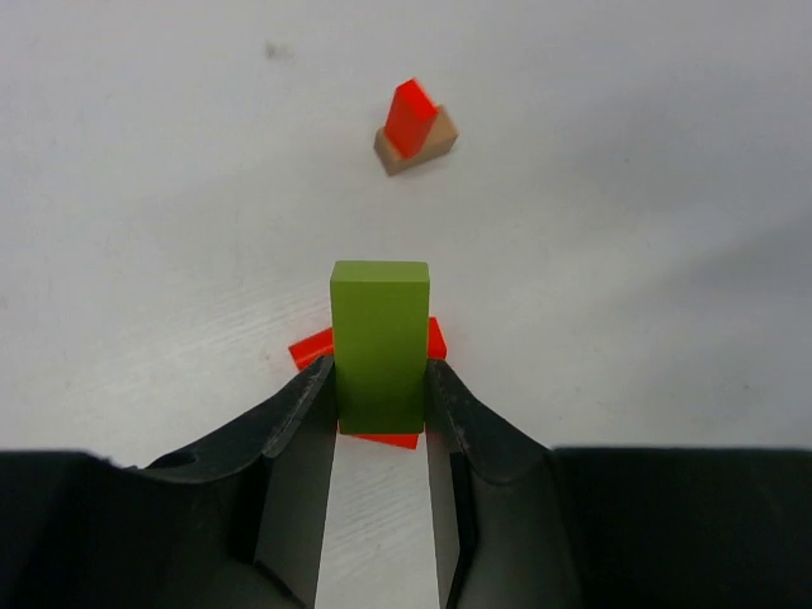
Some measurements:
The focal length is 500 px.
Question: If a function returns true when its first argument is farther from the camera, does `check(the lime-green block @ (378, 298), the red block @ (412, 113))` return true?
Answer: no

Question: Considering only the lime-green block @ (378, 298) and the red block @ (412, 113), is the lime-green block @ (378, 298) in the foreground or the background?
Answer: the foreground

